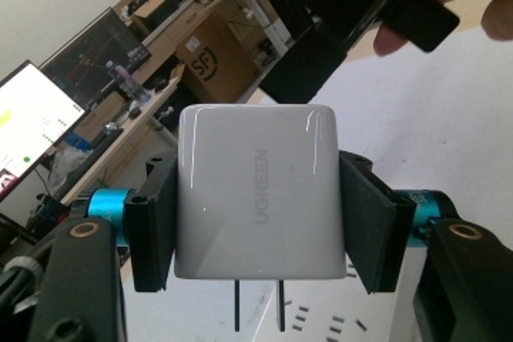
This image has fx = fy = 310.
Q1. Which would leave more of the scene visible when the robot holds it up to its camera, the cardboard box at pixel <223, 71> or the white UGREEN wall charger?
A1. the white UGREEN wall charger

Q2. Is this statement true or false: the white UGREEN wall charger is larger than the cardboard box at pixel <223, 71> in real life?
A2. false

